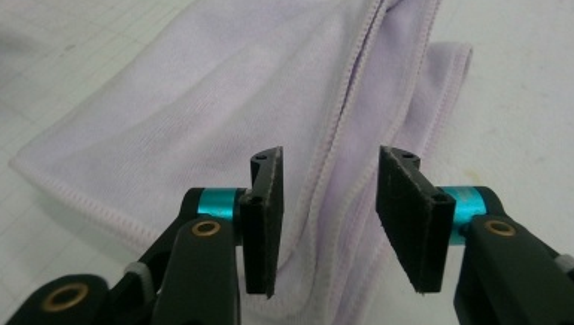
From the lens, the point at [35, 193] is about 19.5 centimetres away.
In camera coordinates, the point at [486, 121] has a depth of 17.9 centimetres.
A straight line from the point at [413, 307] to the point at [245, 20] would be 21.0 centimetres long.
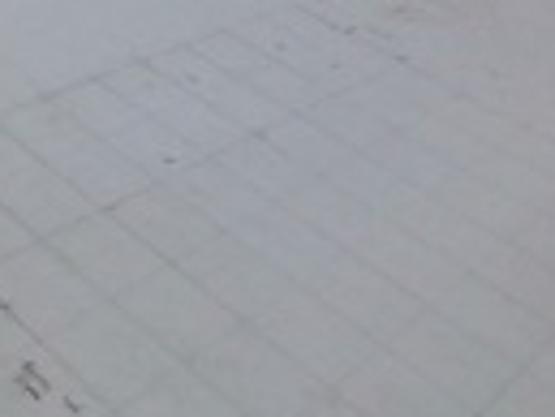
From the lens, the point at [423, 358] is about 21.5 centimetres away.
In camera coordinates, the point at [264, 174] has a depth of 25.7 centimetres.
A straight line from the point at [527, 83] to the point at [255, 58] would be 9.6 centimetres long.
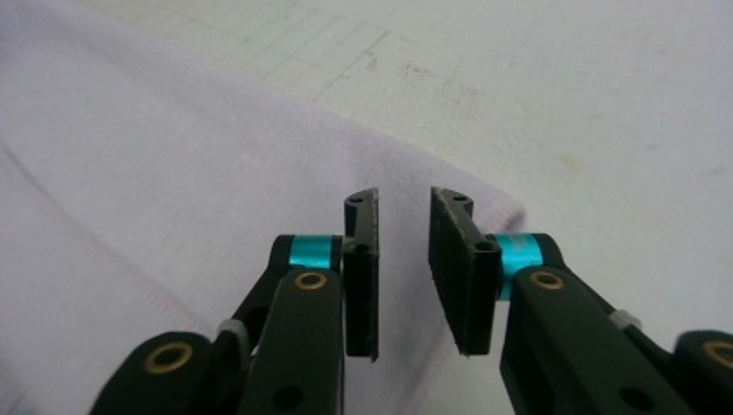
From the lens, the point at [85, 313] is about 14.7 centimetres away.
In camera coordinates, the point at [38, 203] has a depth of 18.2 centimetres.
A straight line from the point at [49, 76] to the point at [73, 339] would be 19.6 centimetres long.
